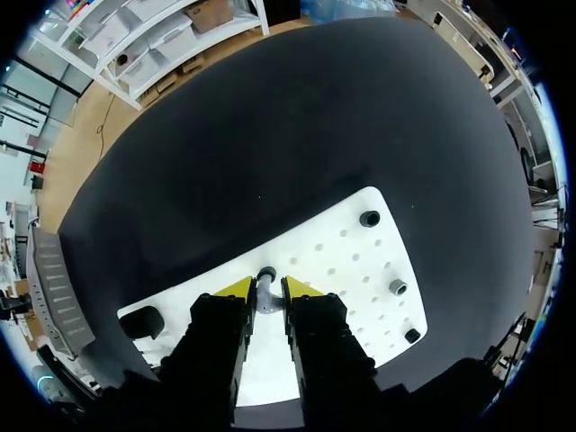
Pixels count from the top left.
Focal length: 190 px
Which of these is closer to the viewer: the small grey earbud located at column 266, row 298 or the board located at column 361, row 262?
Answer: The small grey earbud, by the look of it.
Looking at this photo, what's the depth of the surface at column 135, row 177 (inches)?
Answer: That's 6.2 inches.
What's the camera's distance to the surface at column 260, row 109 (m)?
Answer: Roughly 0.147 metres.
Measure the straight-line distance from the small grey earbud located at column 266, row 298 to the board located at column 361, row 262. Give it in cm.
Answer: That's roughly 7.3 centimetres.
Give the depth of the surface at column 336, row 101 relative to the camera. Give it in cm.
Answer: 14.0 centimetres.
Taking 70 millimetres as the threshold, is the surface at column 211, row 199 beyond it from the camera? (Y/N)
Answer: Y.
